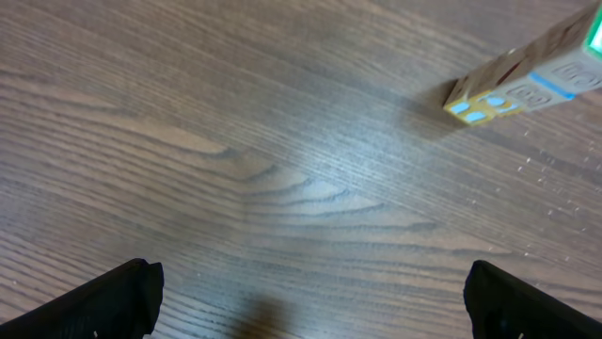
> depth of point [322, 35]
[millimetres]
256 mm
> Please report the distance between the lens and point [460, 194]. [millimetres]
256 mm
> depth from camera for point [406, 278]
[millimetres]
248 mm
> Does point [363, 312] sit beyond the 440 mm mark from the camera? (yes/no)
no
